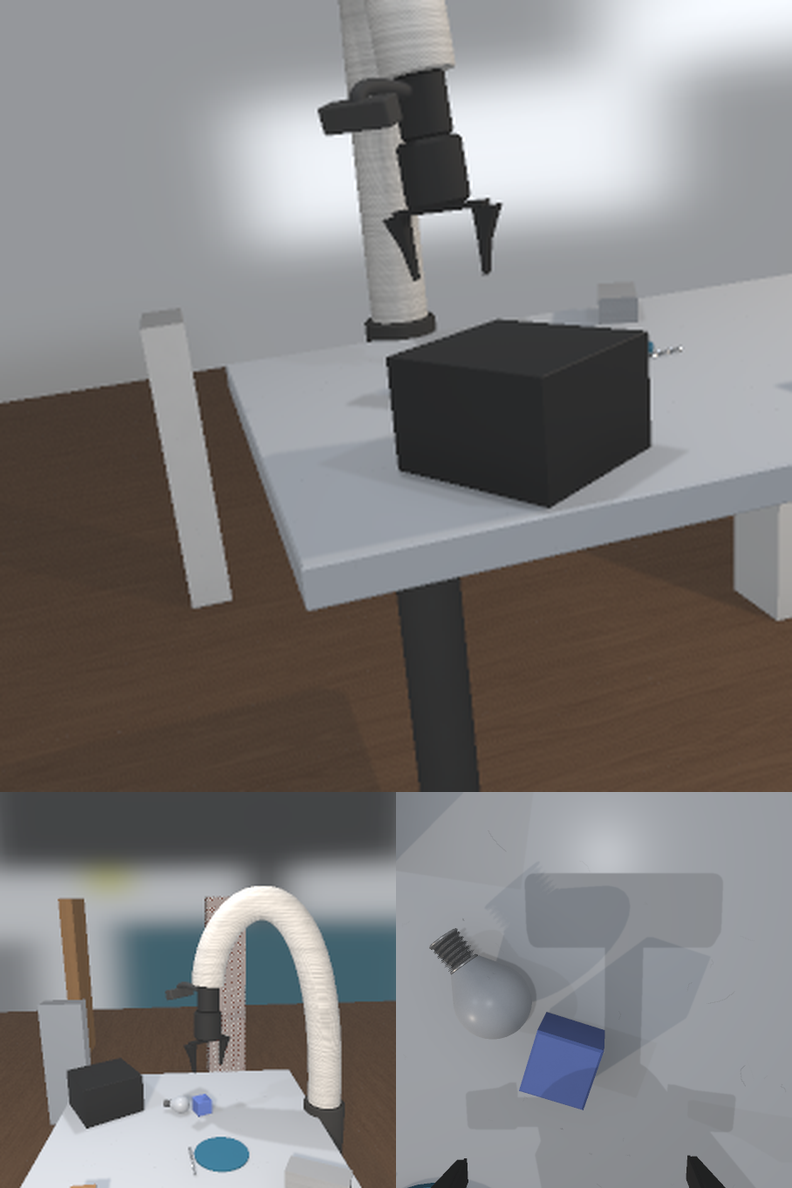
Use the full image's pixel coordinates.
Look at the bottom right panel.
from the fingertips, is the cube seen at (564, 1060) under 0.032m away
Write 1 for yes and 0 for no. 0
